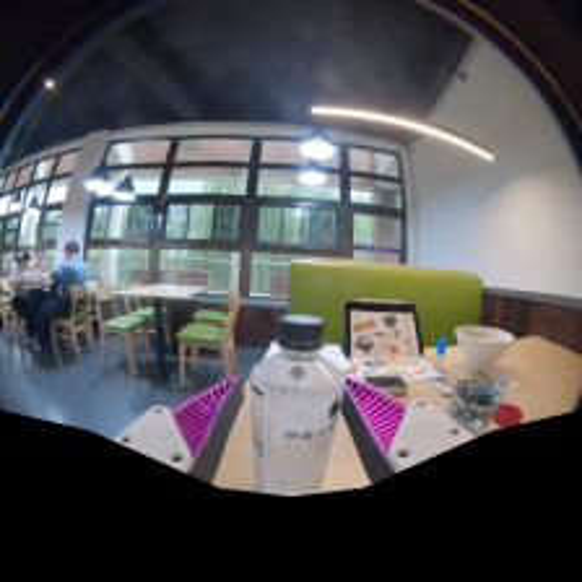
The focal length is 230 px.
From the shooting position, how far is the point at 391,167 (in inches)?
116.74

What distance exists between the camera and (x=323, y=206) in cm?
293.4

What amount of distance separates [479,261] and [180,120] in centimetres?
417.6

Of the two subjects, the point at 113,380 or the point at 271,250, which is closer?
the point at 113,380

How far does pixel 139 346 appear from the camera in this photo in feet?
7.703

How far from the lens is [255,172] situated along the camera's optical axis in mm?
2833

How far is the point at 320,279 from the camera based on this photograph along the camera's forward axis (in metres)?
1.071

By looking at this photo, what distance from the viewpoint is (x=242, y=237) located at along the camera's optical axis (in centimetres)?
288.2

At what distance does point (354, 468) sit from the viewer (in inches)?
8.19

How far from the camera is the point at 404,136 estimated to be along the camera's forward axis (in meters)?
2.545

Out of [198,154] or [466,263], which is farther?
[198,154]

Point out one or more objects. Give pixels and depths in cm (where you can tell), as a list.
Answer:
- clear plastic water bottle [294, 404]
- white cup [481, 349]
- small picture stand [383, 331]: 64.6 cm

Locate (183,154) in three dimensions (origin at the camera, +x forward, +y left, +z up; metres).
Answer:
(2.707, 1.670, 2.065)

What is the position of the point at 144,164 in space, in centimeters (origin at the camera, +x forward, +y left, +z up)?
(255.8, 232.8, 195.9)

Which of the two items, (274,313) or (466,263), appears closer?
(466,263)

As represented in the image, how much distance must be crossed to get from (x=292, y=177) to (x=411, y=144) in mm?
1977

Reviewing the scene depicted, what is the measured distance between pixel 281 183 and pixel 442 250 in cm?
222.3

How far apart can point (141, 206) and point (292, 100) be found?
8.560ft
